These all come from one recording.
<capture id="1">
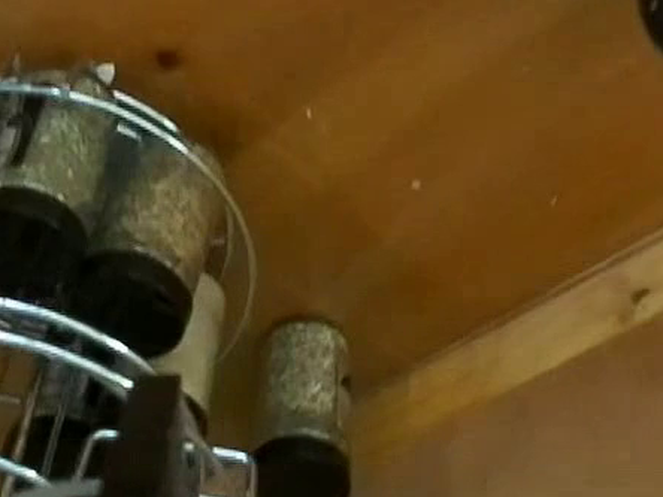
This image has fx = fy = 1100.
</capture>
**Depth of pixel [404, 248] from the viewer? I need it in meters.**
0.505

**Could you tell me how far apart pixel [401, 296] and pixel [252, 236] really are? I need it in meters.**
0.078

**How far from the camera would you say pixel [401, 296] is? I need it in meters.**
0.524

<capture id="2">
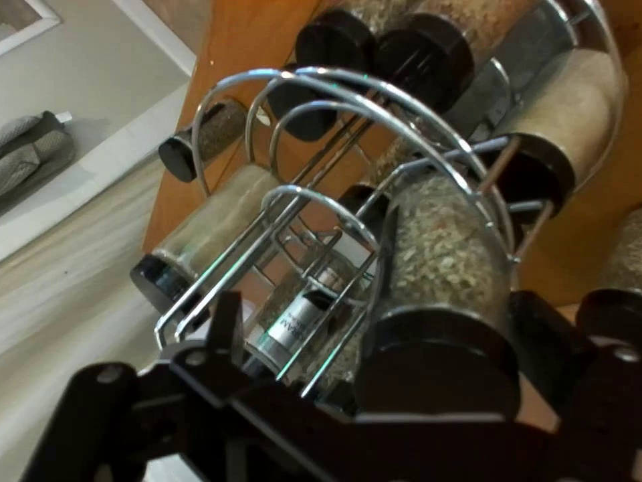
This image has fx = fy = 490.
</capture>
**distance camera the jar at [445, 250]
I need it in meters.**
0.172

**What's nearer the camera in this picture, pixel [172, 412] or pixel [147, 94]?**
pixel [172, 412]

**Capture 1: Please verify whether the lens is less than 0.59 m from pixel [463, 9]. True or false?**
True.

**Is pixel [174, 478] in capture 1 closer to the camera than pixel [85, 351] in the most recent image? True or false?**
True.

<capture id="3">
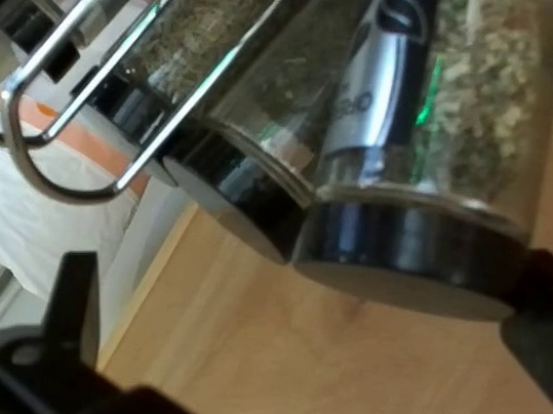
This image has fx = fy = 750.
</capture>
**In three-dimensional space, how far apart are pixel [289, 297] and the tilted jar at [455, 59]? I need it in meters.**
0.312

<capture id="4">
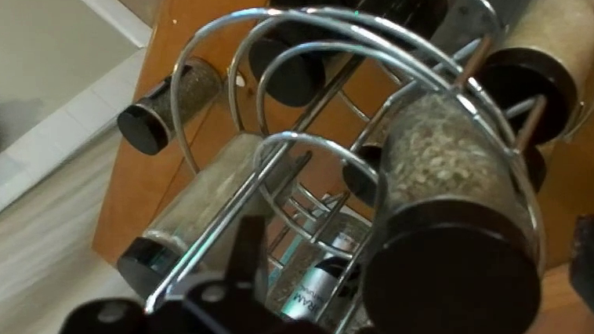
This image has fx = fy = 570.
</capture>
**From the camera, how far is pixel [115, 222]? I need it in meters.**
0.989

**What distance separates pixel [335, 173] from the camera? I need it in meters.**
0.536

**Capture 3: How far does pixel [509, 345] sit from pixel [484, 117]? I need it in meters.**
0.050

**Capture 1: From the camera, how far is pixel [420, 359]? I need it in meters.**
0.551

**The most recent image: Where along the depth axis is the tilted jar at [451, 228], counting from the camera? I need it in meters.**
0.154

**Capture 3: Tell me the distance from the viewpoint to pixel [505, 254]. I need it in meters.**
0.146

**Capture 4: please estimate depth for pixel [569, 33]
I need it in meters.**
0.244

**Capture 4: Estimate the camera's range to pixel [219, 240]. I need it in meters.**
0.240

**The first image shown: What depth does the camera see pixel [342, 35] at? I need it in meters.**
0.435

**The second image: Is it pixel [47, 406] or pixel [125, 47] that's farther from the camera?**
pixel [125, 47]

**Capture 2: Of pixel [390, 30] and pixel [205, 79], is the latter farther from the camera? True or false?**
True.

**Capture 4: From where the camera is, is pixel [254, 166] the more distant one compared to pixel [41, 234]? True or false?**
False.

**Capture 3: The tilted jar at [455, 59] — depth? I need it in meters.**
0.153

